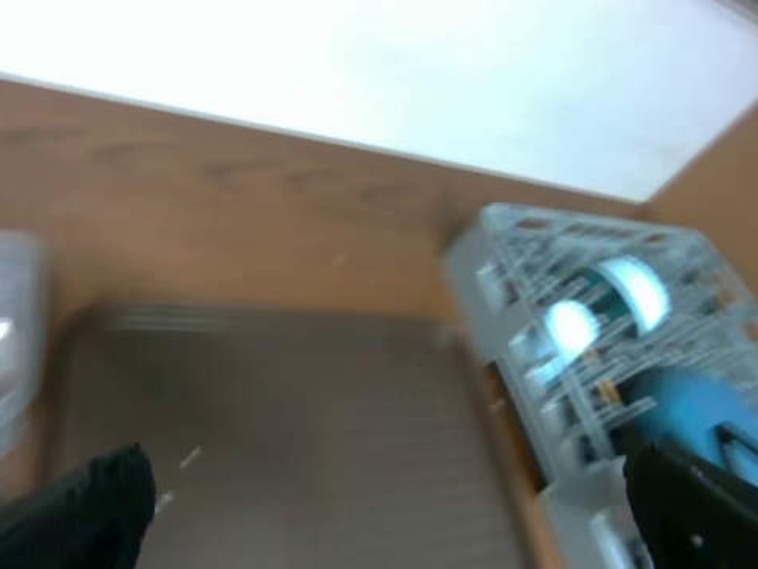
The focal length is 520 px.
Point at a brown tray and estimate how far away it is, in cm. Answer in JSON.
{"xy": [341, 476], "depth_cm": 45.0}
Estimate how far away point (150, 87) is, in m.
0.602
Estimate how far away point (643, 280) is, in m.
0.635
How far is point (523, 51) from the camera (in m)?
0.690
